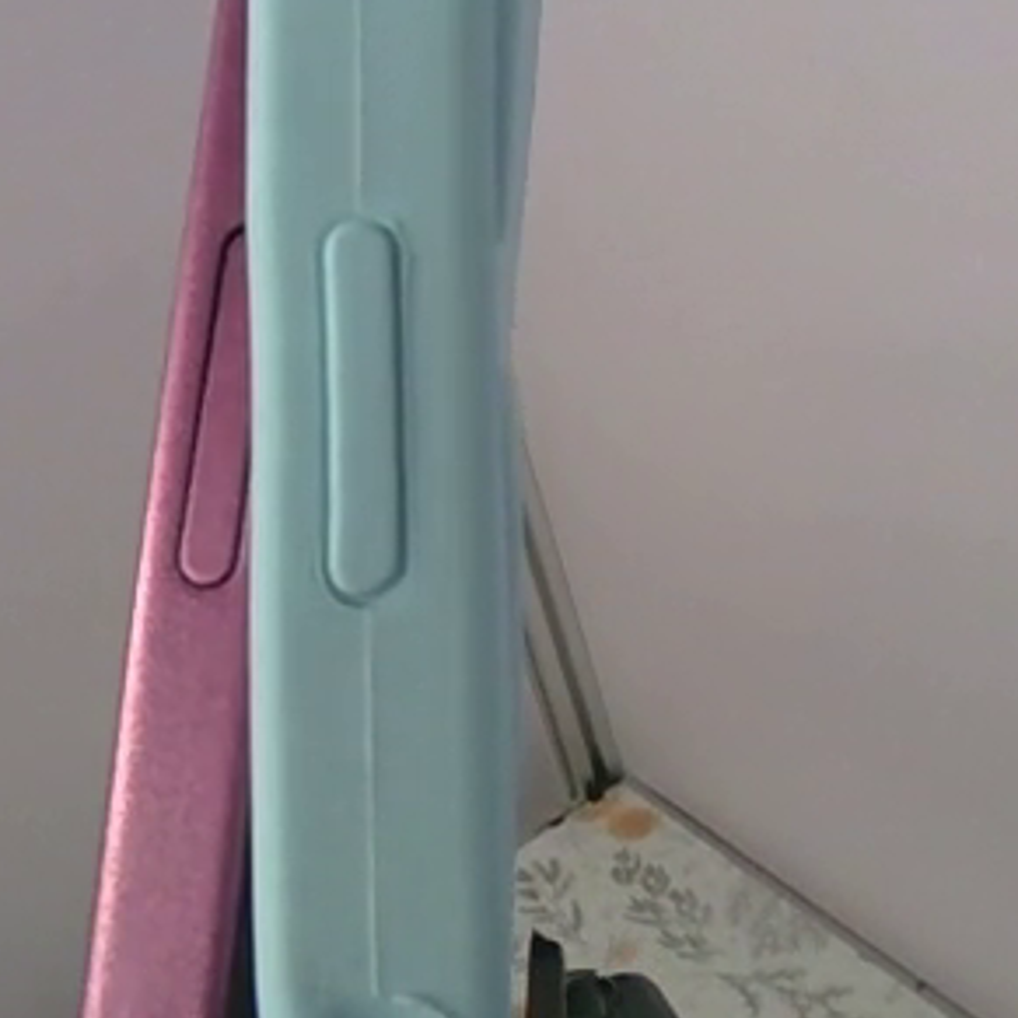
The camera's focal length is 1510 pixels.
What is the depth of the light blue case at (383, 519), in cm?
7.4
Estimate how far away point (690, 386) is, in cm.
66.0
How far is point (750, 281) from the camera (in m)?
0.58
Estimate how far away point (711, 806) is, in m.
0.84
